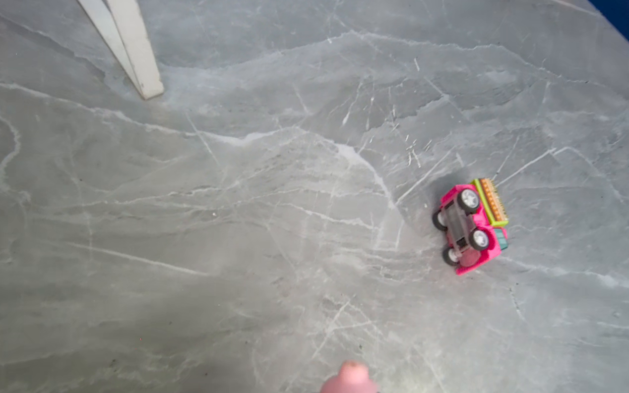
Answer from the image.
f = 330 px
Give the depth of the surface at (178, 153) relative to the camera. ~19.8 cm
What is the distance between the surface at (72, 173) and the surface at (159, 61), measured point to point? ~8.3 cm
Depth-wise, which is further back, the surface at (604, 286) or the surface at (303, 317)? the surface at (604, 286)
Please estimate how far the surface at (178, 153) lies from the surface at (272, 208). ~5.9 cm
